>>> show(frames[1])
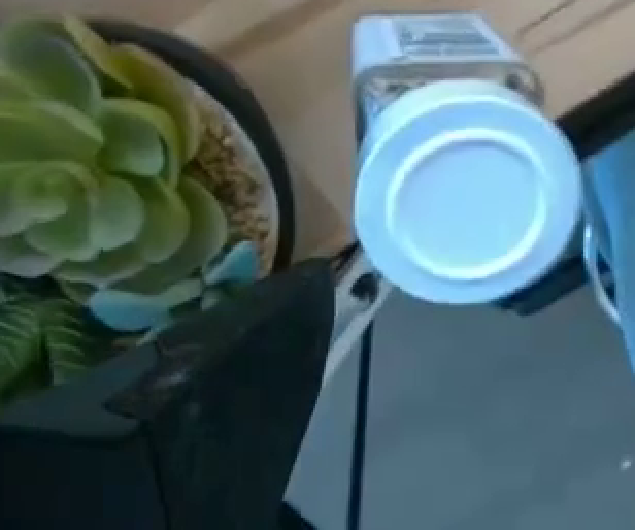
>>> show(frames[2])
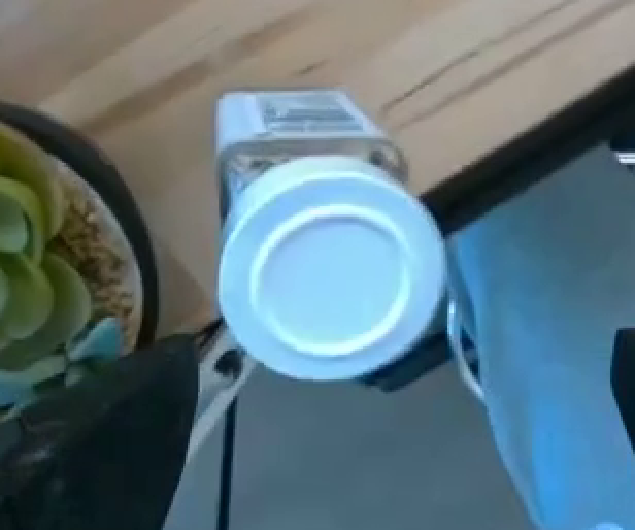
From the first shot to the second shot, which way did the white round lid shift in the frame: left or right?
left

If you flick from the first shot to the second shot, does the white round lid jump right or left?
left

